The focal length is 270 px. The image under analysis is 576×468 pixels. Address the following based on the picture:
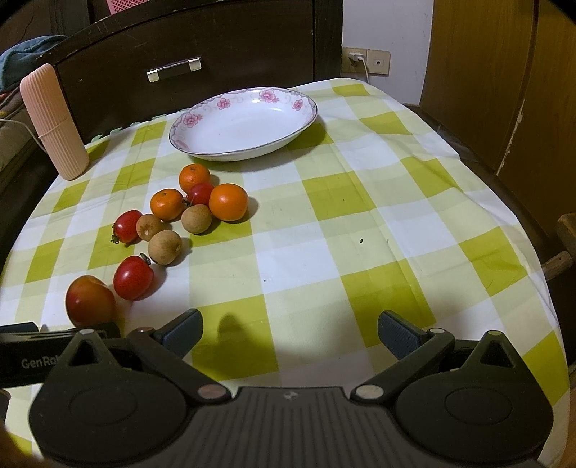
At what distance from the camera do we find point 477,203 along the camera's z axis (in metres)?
0.220

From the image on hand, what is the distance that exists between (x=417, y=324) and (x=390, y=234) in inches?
3.17

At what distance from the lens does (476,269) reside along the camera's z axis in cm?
18.5

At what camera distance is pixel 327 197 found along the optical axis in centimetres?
24.5

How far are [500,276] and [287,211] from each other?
20.1 cm

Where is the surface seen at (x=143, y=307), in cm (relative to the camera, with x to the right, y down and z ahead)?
(-11.5, 4.4, 18.4)

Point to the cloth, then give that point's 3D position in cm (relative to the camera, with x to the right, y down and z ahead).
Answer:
(396, 223), at (9.2, -2.4, 22.1)

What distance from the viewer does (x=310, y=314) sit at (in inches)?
7.02

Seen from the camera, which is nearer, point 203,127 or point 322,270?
point 322,270

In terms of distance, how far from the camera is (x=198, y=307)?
186 millimetres

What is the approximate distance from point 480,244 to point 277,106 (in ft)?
1.014

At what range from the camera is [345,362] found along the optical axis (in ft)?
0.512

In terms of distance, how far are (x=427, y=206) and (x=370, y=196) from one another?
5.7cm

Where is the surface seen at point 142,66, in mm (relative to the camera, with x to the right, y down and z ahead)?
(-242, -303, 312)

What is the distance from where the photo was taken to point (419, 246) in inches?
8.07

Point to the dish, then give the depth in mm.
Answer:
[244,124], 331 mm

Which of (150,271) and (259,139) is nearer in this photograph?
(150,271)

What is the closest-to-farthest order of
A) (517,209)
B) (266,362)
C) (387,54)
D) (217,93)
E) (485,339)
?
(485,339)
(266,362)
(217,93)
(517,209)
(387,54)

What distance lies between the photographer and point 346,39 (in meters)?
0.631
